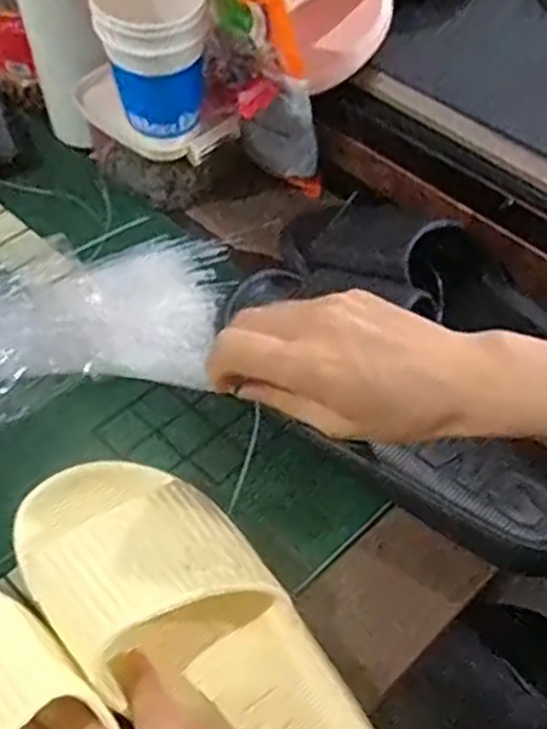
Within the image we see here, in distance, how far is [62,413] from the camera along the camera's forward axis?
1.596 ft

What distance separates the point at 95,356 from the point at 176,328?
55mm

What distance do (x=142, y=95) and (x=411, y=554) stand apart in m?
0.370

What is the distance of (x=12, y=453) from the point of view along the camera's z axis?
0.477 metres

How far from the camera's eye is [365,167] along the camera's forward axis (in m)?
0.612

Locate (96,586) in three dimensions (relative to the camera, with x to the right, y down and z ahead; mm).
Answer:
(-83, 105, 346)

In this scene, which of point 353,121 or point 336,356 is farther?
point 353,121

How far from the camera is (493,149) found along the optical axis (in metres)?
0.519

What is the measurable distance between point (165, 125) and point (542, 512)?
0.375 meters

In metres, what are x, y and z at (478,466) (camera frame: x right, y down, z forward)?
(0.127, 0.064, 0.452)

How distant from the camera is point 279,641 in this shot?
0.371 metres

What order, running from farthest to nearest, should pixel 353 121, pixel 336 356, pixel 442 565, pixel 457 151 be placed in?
pixel 353 121
pixel 457 151
pixel 442 565
pixel 336 356

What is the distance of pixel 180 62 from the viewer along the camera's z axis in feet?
1.723

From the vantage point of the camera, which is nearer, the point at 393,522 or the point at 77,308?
the point at 393,522

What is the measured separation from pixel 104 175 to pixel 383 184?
8.83 inches

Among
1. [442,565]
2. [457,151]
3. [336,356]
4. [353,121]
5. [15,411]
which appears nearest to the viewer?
[336,356]

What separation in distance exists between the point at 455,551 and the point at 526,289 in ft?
0.706

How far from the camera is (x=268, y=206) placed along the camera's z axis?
0.633m

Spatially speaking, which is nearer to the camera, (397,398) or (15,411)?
(397,398)

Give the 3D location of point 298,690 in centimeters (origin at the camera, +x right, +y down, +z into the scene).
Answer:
(1.3, 16.3, 35.4)

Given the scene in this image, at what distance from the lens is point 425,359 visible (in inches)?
13.71

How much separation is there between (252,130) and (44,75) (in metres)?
0.174

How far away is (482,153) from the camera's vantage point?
0.524 m
